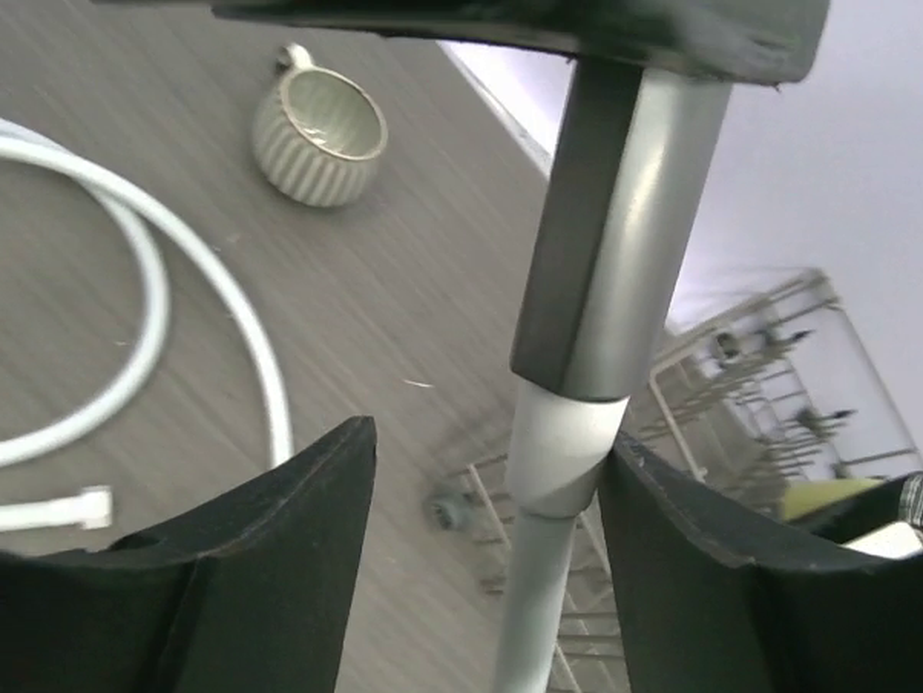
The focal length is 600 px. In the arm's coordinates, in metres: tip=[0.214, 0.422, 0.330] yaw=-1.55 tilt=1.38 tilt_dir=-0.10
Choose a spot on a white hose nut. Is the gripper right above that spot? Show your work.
White hose nut: at (558, 442)
Going straight down, the gripper lands at: (481, 436)
Gap right in the picture ≈ -0.002 m
Gap up in the picture ≈ -0.012 m
Picture right, in the arm's axes = (cos(yaw), sin(yaw)) = (cos(-1.55), sin(-1.55)) = (0.021, -1.000)
Picture up, in the arm's axes = (-sin(yaw), cos(yaw)) = (1.000, 0.021)
Move = gap right × picture right + gap up × picture up = -0.002 × (0.021, -1.000) + (-0.012) × (1.000, 0.021) = (-0.012, 0.002) m
Target = tip + move = (0.214, 0.422) + (-0.012, 0.002) = (0.202, 0.424) m
Length of the move = √((-0.012)² + 0.002²) = 0.012 m
Lined up (within 0.02 m)? 0.012 < 0.02, so yes
